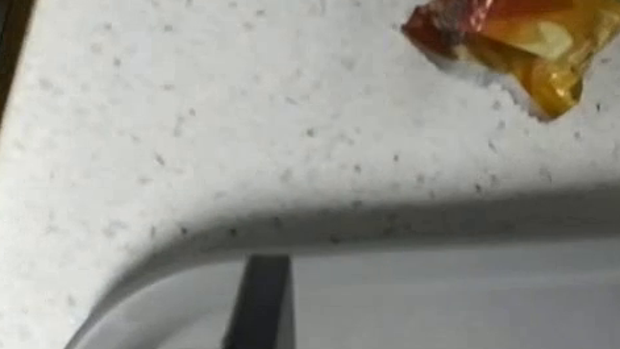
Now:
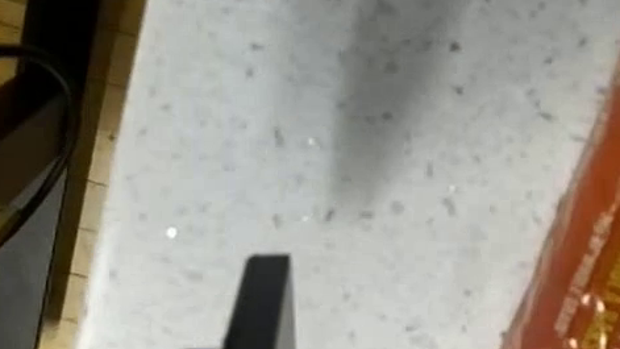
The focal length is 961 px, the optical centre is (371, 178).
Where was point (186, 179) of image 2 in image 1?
out of view
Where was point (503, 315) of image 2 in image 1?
out of view
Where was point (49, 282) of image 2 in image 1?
out of view
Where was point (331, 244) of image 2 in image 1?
out of view
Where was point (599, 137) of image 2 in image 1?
out of view
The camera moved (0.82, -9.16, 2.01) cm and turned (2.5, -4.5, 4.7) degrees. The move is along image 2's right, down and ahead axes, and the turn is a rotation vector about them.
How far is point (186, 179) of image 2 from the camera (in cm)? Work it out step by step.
In image 1: out of view, so can't triangulate
Depth by eye ≈ 18.6 cm
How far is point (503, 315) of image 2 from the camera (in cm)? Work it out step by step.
In image 1: out of view, so can't triangulate
Depth by eye ≈ 19.6 cm
